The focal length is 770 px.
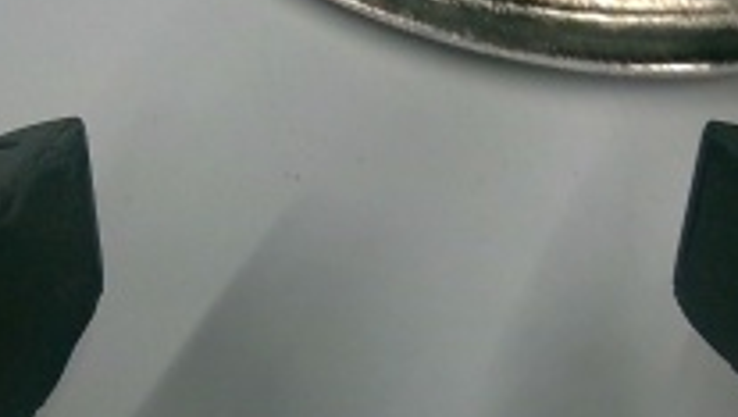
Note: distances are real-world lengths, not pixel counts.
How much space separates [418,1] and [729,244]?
0.073 metres

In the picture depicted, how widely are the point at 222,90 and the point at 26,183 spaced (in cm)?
6.1

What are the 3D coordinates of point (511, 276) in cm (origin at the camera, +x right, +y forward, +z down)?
(2.2, 12.1, 1.0)

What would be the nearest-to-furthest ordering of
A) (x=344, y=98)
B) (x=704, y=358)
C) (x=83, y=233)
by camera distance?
1. (x=83, y=233)
2. (x=704, y=358)
3. (x=344, y=98)

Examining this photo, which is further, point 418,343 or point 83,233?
point 418,343

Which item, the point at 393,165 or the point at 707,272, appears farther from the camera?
the point at 393,165

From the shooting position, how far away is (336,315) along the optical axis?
0.386 ft

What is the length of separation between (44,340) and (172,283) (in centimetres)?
3.9

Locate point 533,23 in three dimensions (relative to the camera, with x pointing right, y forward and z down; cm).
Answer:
(2.9, 13.6, -3.3)

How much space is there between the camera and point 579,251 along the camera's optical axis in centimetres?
12.3

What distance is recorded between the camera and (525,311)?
0.118m

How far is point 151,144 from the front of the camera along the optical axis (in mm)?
131

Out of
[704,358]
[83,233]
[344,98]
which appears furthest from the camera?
[344,98]

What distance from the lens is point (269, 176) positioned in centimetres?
12.8

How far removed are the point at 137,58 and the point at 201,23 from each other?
0.014 metres

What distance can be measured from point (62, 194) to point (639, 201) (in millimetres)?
89

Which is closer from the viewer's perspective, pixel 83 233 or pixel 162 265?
pixel 83 233

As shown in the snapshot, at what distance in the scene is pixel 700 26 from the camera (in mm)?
134

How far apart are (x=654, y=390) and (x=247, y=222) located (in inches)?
2.61

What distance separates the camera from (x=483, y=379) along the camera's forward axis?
0.114 m

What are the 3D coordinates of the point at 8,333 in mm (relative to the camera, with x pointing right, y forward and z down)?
(-35, 74, 12)

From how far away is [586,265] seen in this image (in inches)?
4.80

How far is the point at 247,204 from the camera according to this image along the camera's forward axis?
12.6 centimetres
